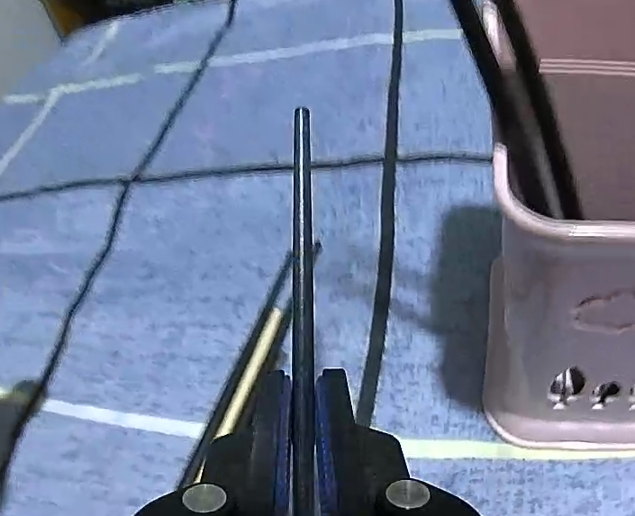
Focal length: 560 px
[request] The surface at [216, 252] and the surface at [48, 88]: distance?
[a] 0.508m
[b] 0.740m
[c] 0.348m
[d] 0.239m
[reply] c
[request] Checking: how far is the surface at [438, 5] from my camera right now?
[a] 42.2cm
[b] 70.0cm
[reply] a
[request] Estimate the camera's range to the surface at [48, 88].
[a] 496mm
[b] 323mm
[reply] a
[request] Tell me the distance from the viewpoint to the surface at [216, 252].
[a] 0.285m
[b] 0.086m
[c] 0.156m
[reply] a
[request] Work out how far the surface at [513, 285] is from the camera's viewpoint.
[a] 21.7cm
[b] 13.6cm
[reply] b
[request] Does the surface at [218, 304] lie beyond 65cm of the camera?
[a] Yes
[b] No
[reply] b
